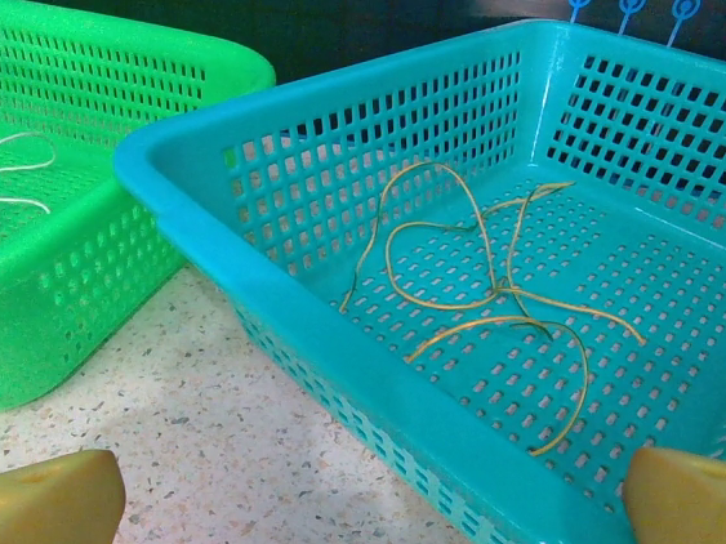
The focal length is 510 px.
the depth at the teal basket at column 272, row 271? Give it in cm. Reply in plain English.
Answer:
In camera coordinates, the teal basket at column 272, row 271 has a depth of 14.1 centimeters.
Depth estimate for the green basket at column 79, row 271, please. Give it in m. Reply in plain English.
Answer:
The green basket at column 79, row 271 lies at roughly 0.192 meters from the camera.
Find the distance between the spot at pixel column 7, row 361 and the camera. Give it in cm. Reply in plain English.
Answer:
The spot at pixel column 7, row 361 has a depth from the camera of 18.3 centimeters.
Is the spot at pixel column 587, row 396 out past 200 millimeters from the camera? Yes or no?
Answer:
Yes.
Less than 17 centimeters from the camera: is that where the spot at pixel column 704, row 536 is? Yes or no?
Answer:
Yes.
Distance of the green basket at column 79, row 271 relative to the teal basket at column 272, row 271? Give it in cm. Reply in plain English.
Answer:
Measured point to point, the teal basket at column 272, row 271 and the green basket at column 79, row 271 are 9.8 centimeters apart.
